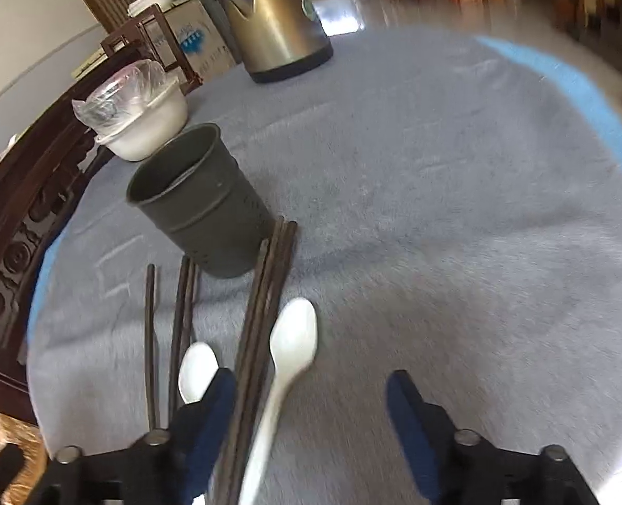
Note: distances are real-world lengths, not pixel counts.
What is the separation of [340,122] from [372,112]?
38 mm

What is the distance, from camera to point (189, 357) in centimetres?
21.1

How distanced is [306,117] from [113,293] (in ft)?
1.00

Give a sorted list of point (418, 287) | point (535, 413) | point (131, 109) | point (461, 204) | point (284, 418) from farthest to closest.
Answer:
point (131, 109) > point (461, 204) > point (418, 287) > point (284, 418) > point (535, 413)

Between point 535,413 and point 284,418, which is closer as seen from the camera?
point 535,413

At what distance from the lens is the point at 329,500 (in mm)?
133

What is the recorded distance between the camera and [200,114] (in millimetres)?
533

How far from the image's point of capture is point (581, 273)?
14.9cm

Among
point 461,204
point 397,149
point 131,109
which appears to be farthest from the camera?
point 131,109

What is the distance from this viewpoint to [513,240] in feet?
0.60

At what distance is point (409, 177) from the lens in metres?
0.25

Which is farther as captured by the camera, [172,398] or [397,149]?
[397,149]

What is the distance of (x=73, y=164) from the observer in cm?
55.6

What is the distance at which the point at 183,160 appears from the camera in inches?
8.99

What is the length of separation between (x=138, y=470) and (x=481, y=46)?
589 mm

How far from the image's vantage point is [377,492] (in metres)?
0.13

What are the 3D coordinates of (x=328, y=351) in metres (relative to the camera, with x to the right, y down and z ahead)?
(0.010, 0.059, 0.187)

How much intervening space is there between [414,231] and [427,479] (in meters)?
0.18

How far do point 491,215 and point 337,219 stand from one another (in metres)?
0.12

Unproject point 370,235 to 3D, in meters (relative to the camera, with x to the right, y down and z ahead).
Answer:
(0.043, -0.012, 0.228)

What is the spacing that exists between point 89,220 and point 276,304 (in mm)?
442

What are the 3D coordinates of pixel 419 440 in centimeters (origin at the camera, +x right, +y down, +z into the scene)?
(3.0, 5.1, 7.4)
